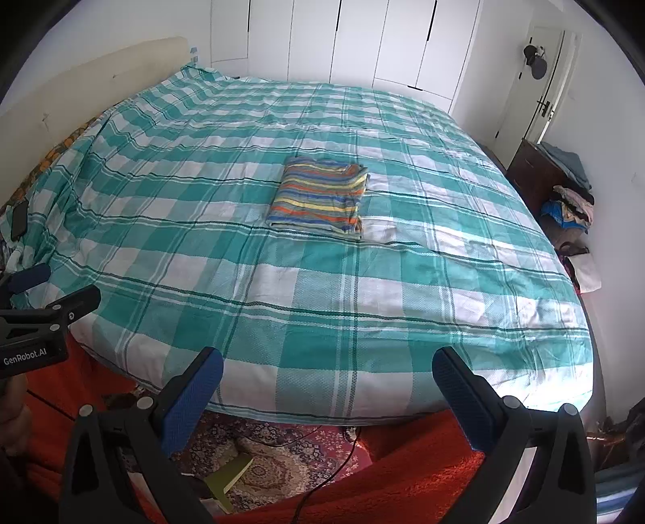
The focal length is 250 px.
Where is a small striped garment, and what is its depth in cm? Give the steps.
Location: (320, 195)
Edges: (276, 190), (360, 202)
Apparent span = √((360 - 276)² + (202 - 190)²) = 85 px
True span ≈ 18.9 cm
Distance from the camera = focal length × true span / apparent span = 250 × 18.9 / 85 = 55.6 cm
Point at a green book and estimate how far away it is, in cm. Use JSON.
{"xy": [229, 475], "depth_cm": 36.7}
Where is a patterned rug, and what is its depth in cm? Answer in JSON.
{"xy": [278, 464], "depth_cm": 58.5}
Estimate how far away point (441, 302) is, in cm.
40.6
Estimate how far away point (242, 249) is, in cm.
44.0
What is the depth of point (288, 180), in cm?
54.9
